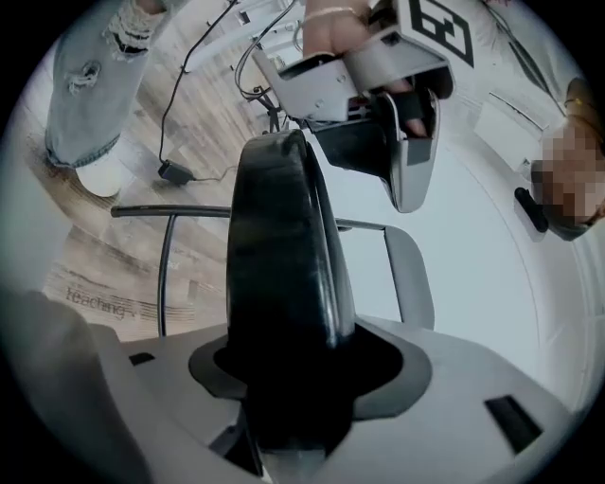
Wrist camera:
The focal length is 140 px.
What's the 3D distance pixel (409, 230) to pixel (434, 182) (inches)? 24.9 inches
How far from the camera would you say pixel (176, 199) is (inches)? 15.2 inches
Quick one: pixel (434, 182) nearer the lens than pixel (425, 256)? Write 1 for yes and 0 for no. 0
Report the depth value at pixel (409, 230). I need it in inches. 34.0 inches
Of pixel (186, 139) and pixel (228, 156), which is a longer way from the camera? pixel (228, 156)
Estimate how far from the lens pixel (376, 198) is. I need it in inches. 41.6 inches
